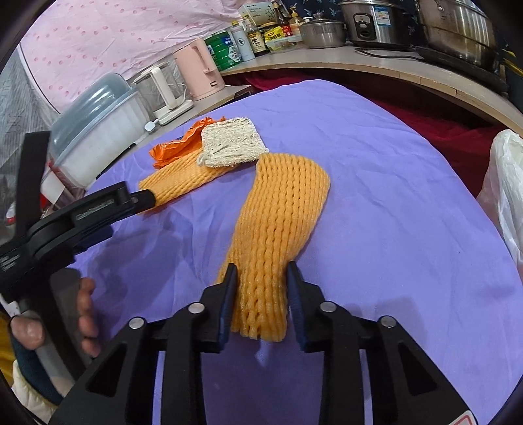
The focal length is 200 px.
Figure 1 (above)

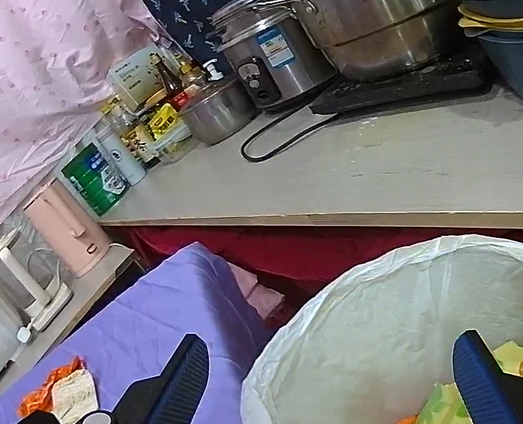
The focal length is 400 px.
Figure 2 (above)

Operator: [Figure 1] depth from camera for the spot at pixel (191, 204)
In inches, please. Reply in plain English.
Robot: The spot at pixel (191, 204) has a depth from the camera of 7.8 inches.
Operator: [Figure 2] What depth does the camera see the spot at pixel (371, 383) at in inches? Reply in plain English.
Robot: From the lens, the spot at pixel (371, 383) is about 13.4 inches away.
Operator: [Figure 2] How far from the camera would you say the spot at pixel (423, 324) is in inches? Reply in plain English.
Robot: Relative to the camera, the spot at pixel (423, 324) sits at a depth of 12.9 inches.
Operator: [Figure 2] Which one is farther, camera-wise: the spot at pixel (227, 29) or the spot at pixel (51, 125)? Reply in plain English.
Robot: Of the pair the spot at pixel (227, 29) and the spot at pixel (51, 125), the one farther out is the spot at pixel (51, 125).
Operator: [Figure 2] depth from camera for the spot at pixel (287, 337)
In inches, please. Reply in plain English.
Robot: Relative to the camera, the spot at pixel (287, 337) sits at a depth of 11.7 inches.
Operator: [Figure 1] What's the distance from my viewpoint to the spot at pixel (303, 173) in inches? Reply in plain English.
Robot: From the lens, the spot at pixel (303, 173) is about 5.7 inches away.
